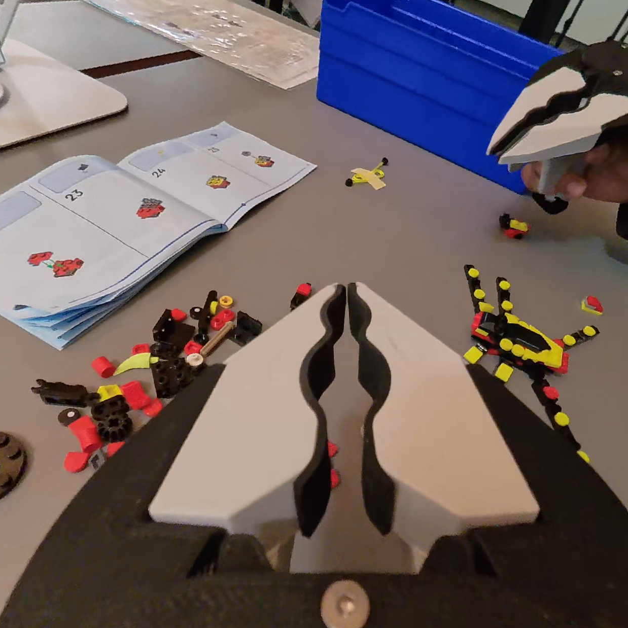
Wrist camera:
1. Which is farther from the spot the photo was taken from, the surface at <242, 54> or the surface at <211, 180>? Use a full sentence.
Ranking the surface at <242, 54> and the surface at <211, 180> by depth, the farther comes out as the surface at <242, 54>.
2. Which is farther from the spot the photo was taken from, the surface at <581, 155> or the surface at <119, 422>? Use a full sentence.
Ranking the surface at <581, 155> and the surface at <119, 422> by depth, the farther comes out as the surface at <581, 155>.
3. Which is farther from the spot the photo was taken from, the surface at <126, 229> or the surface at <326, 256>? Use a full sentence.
Ranking the surface at <126, 229> and the surface at <326, 256> by depth, the farther comes out as the surface at <326, 256>.
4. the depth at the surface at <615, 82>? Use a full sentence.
The distance between the lens and the surface at <615, 82> is 26.6 centimetres.
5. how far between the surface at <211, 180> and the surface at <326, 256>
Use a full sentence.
The distance separating the surface at <211, 180> and the surface at <326, 256> is roughly 11.0 centimetres.
